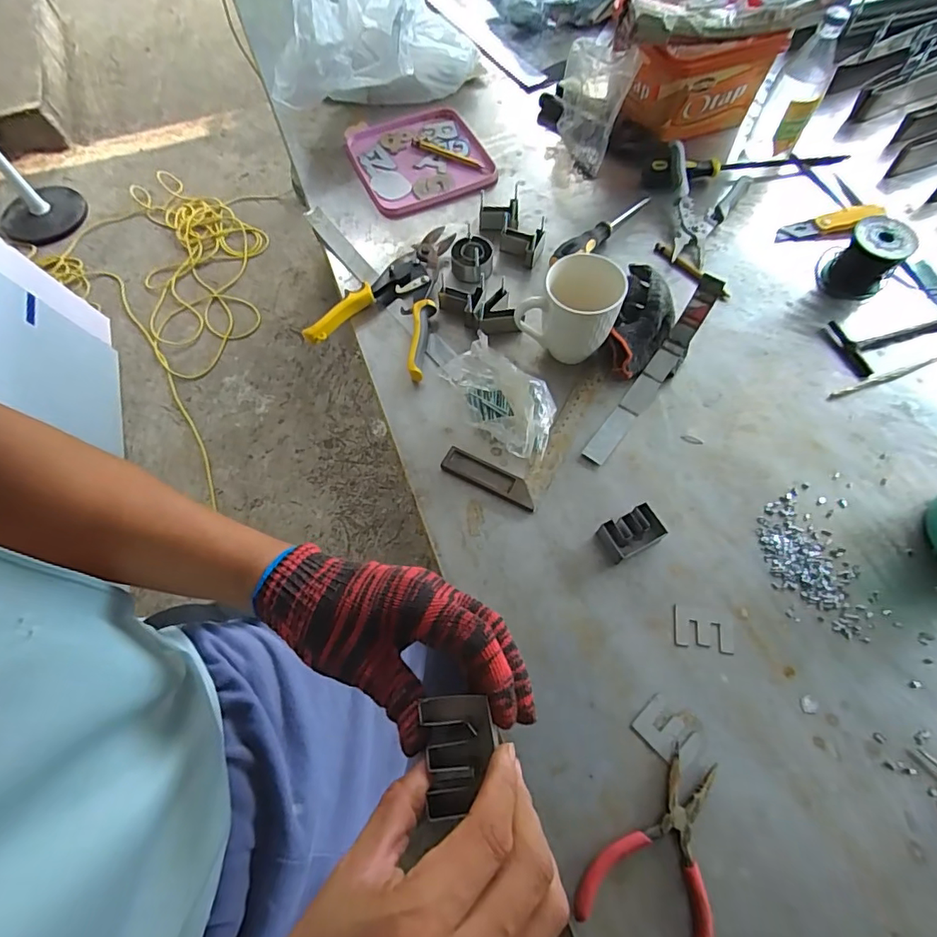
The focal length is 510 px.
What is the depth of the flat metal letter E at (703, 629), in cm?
48.1
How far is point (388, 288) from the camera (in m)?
0.635
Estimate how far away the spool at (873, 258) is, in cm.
62.7
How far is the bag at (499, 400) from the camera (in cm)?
55.6
